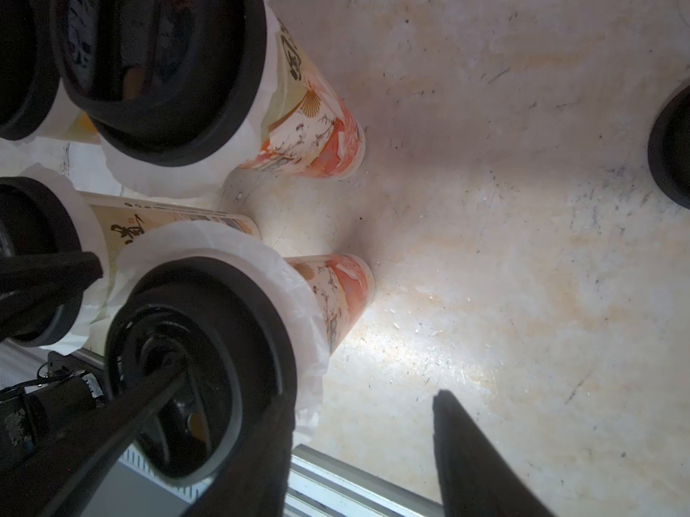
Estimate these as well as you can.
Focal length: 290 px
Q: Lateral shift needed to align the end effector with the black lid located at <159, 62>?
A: Left 7.3 centimeters
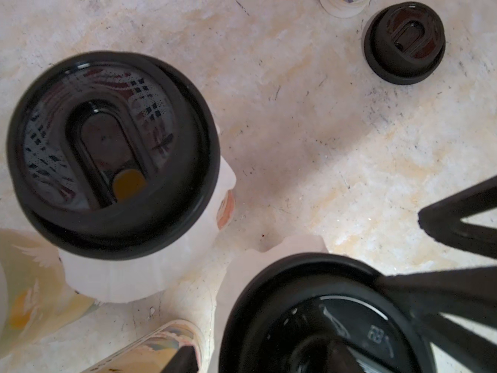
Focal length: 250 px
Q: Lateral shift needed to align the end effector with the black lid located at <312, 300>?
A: Right 2.0 centimeters
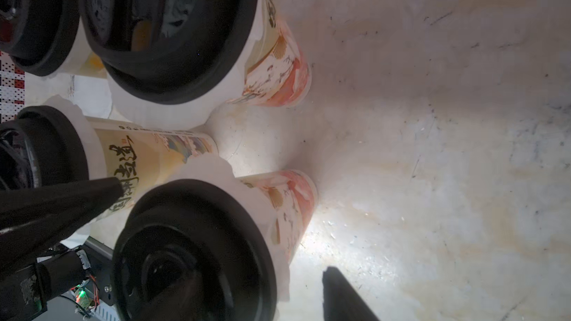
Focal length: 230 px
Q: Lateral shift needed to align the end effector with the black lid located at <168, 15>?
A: Left 3.8 centimeters
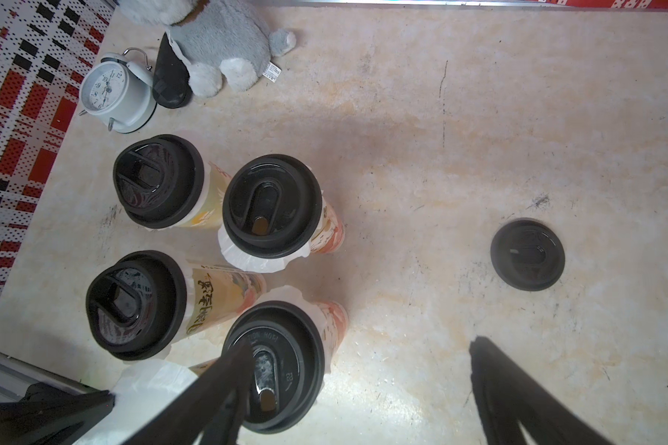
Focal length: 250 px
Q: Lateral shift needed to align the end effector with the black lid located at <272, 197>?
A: Left 7.6 centimeters
